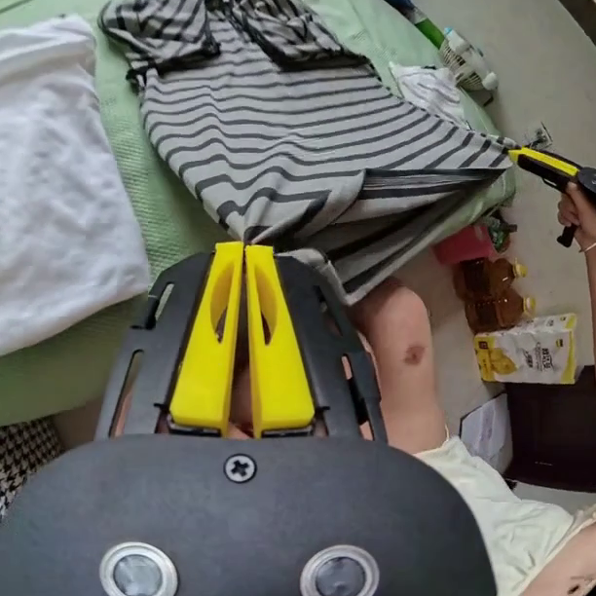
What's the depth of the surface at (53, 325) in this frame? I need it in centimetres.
22
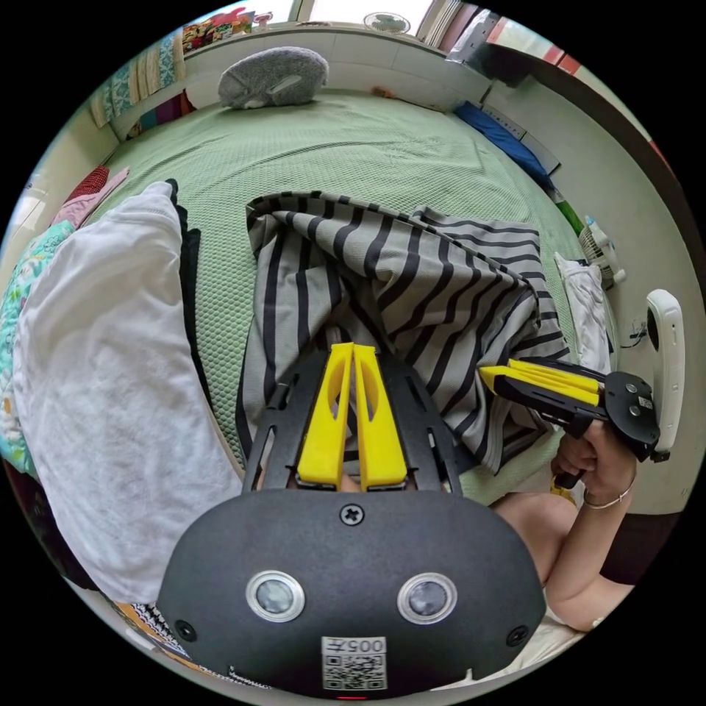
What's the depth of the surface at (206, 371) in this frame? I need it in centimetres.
22
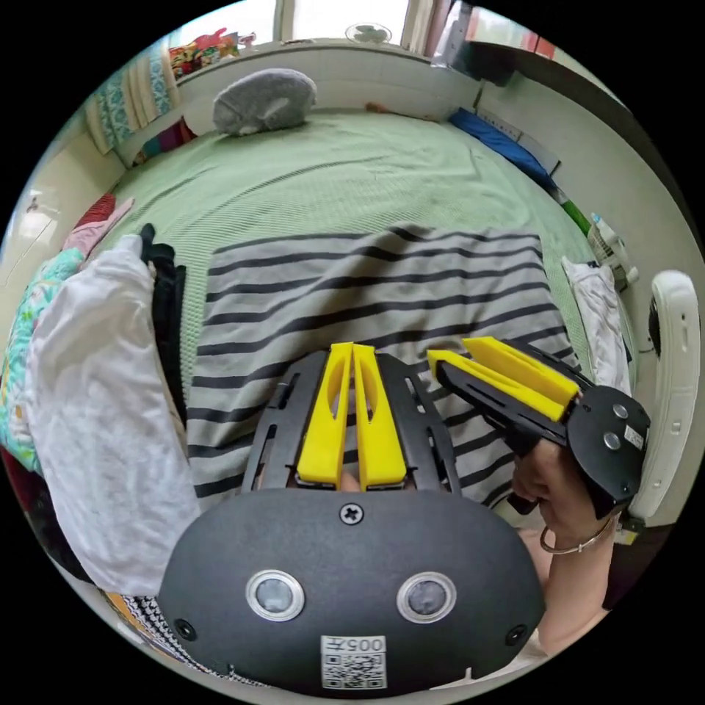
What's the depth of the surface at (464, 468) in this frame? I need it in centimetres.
23
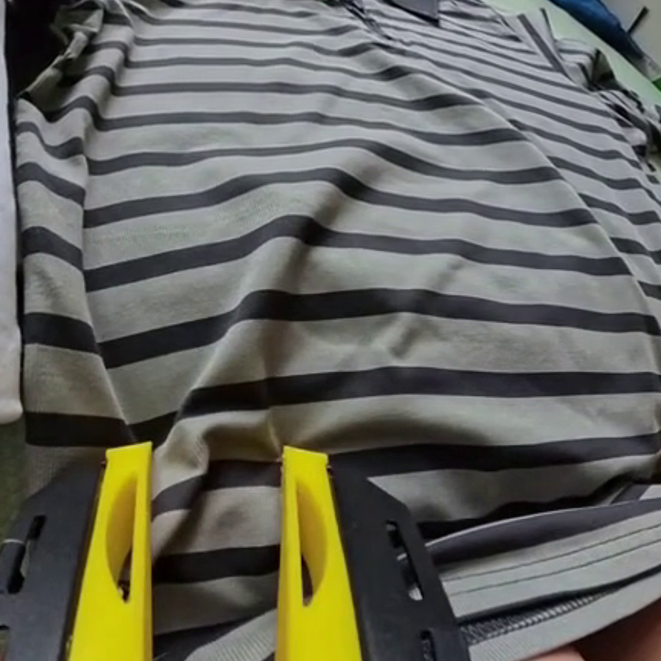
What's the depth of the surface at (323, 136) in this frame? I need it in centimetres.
29
